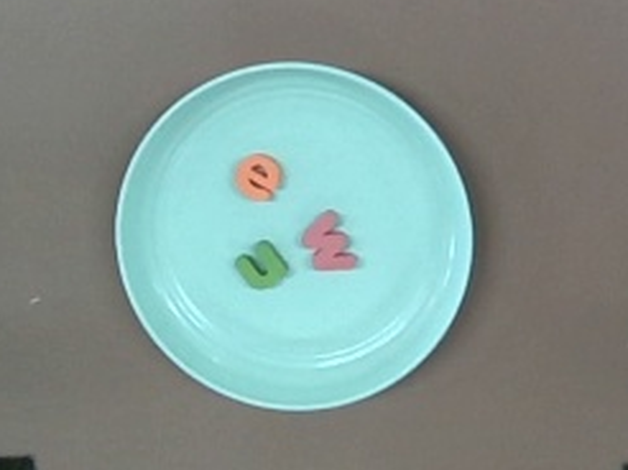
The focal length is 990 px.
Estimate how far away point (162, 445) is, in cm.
59.8
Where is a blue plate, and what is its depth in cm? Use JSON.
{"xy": [307, 341], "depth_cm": 57.9}
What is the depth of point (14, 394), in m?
0.599
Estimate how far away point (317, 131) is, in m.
0.557
